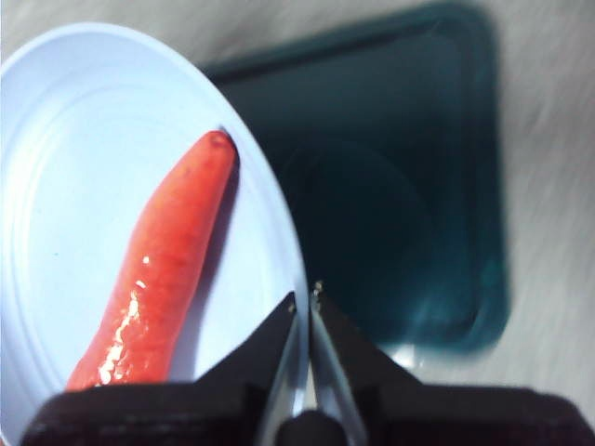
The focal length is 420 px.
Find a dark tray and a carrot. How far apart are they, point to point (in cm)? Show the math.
Dark tray: pixel (370, 116), depth ≈ 21.2 cm
Carrot: pixel (131, 348), depth ≈ 15.6 cm
Gap in the image plane ≈ 14.0 cm
Depth gap = 21.2 - 15.6 = 5.6 cm
Total distance = √(gap in the image plane² + depth gap²) = √(14.0² + 5.6²) = 15.1 cm
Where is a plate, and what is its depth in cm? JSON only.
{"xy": [104, 106], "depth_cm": 17.6}
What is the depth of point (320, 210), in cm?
22.3
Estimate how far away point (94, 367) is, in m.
0.160
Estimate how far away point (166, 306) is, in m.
0.158
